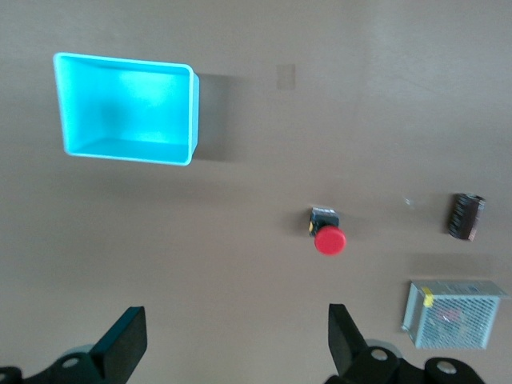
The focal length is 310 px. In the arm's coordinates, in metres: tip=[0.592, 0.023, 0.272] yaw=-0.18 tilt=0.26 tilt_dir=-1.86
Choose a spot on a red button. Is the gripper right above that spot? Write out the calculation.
Red button: at (330, 239)
Spot straight below the gripper: (255, 171)
Error right in the image ≈ 0.091 m
Error up in the image ≈ -0.068 m
Image right, in the arm's axes = (cos(yaw), sin(yaw)) = (cos(-0.18), sin(-0.18)) = (0.984, -0.179)
Image up, in the arm's axes = (-sin(yaw), cos(yaw)) = (0.179, 0.984)
Move = error right * image right + error up * image up = 0.091 * (0.984, -0.179) + (-0.068) * (0.179, 0.984) = (0.077, -0.083) m
Goal = tip + move = (0.592, 0.023) + (0.077, -0.083) = (0.669, -0.060) m
Distance to move = sqrt(0.077^2 + (-0.083)^2) = 0.113 m
Lined up (within 0.02 m)? 0.113 >= 0.02, so no
